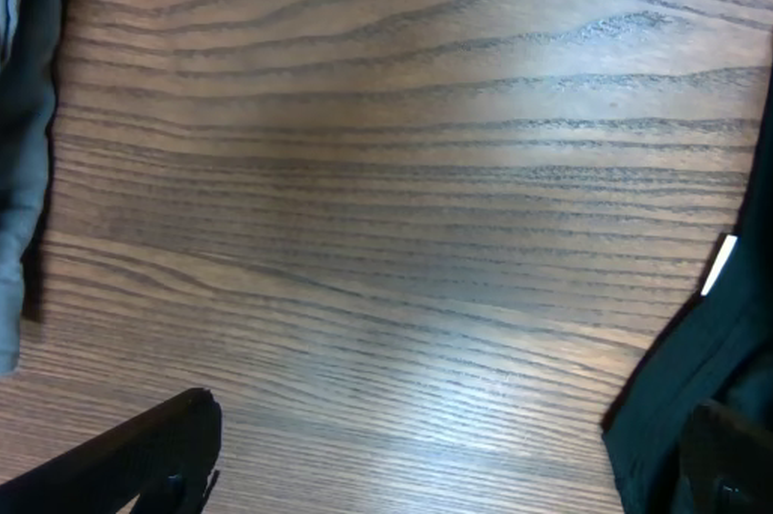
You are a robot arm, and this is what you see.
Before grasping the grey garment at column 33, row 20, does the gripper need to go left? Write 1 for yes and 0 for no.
1
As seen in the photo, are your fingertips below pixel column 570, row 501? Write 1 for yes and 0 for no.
0
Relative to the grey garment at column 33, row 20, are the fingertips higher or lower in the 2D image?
Lower
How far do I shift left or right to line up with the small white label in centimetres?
Right by 10.8 cm
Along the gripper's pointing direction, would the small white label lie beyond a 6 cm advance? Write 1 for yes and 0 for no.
1
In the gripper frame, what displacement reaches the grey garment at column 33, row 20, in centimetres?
Left by 13.7 cm, up by 6.9 cm, forward by 10.3 cm
